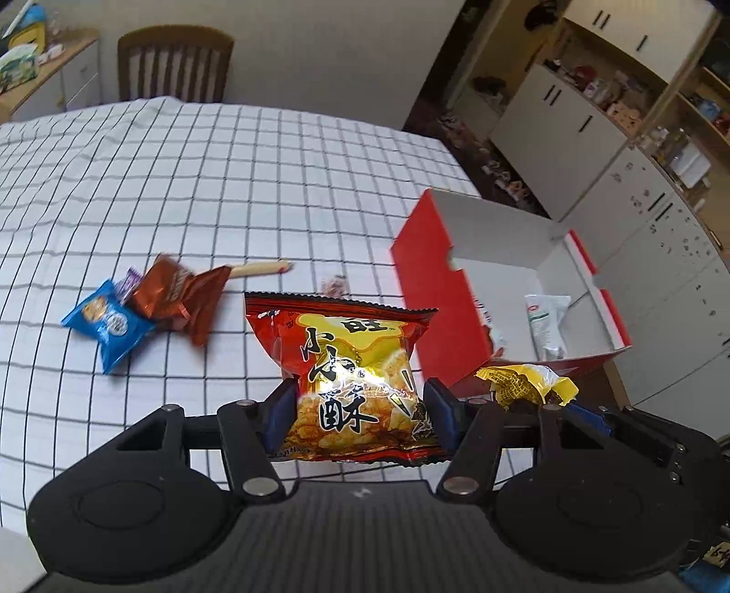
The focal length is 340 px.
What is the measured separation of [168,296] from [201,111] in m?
0.418

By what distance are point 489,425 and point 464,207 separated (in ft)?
1.127

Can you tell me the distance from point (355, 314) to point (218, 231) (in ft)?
0.902

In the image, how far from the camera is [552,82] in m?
1.644

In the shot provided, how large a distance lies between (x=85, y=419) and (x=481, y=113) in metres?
2.965

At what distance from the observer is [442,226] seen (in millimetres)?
319

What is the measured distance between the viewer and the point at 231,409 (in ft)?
0.305

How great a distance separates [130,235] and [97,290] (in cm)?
9.9

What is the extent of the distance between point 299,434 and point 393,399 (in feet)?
0.130

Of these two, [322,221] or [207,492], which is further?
[322,221]

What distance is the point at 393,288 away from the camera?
39.7cm

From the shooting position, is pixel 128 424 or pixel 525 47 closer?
pixel 128 424

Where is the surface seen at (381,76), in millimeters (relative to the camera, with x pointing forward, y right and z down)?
(1090, 73, -867)

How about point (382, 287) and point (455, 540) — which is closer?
point (455, 540)

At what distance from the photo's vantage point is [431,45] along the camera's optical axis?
995mm

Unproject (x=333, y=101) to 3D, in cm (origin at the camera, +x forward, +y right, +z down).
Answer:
(114.2, -10.8, -78.2)

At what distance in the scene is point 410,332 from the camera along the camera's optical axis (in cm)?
15.7

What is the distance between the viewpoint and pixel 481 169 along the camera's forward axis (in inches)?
90.33

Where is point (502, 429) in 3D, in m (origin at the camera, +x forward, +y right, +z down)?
(0.083, 0.038, 0.034)

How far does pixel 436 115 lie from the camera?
8.427 feet

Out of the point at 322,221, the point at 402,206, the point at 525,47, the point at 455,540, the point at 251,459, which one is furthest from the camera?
the point at 525,47

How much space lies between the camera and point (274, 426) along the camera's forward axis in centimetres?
10.2

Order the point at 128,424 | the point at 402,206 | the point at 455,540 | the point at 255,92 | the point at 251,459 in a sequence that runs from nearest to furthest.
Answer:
the point at 455,540
the point at 251,459
the point at 128,424
the point at 402,206
the point at 255,92
